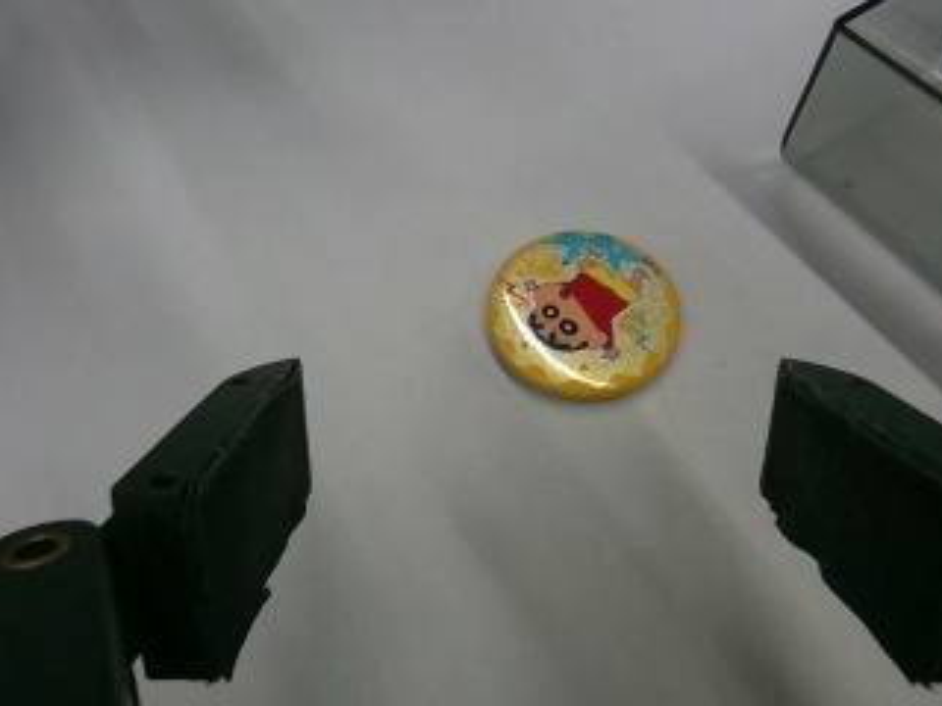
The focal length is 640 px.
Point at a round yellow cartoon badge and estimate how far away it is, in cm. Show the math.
Location: (581, 298)
Edge pixels: (490, 316), (678, 316)
Size in pixels = 678 − 490 = 188 px
Physical size ≈ 4.2 cm
Depth = focal length × physical size ÷ size in pixels = 640 × 4.2 ÷ 188 = 14.3 cm
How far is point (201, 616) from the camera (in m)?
0.064
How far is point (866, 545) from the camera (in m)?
0.073
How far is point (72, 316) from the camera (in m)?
0.163
